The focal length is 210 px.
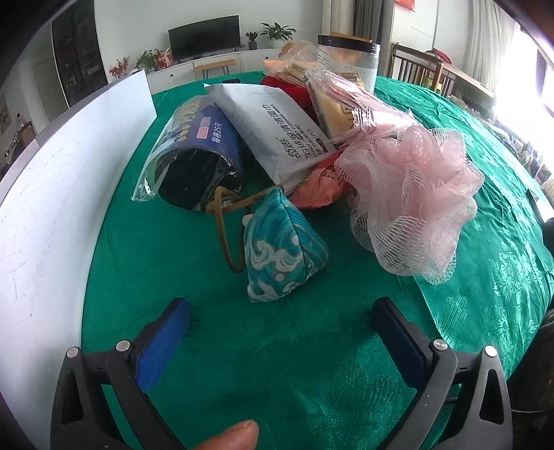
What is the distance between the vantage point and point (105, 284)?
11.8 cm

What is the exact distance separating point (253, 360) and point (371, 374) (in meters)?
0.064

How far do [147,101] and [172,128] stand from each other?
224 millimetres

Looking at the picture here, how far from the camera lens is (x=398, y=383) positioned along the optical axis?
84mm

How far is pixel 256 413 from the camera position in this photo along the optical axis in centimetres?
8.0

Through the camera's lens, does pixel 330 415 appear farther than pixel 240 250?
No

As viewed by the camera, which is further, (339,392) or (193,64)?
(193,64)

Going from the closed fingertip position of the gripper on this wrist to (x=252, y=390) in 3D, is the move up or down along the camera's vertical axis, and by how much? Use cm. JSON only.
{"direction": "down", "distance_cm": 4.3}

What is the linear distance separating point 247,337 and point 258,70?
293.0cm

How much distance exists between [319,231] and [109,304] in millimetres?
159

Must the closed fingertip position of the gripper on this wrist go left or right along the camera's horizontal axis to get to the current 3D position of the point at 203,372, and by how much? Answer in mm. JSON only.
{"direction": "left", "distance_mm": 41}

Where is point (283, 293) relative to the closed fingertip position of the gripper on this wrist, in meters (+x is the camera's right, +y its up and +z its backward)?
(0.002, 0.007, 0.025)

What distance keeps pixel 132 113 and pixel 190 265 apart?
0.245 m

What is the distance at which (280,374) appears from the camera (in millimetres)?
93

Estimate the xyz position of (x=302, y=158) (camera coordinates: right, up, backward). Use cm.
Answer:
(1.6, 5.8, -14.9)

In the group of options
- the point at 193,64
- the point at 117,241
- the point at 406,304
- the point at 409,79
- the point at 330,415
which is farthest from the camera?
the point at 193,64

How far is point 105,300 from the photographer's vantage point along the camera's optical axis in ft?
0.364

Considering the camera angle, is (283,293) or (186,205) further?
(186,205)

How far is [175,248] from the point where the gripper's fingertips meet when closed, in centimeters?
7.8

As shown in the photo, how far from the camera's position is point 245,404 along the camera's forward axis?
8.3 centimetres

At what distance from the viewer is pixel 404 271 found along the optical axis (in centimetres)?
9.0

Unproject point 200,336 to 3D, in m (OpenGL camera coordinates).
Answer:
(-0.044, -0.055, -0.103)

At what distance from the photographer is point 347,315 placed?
110 millimetres

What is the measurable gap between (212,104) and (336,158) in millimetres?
118

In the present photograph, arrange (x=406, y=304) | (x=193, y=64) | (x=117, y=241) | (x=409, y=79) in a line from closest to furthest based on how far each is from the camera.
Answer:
(x=406, y=304) → (x=117, y=241) → (x=409, y=79) → (x=193, y=64)

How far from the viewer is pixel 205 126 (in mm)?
129

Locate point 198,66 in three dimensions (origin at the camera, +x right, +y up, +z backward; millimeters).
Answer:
(-987, 2073, -1818)
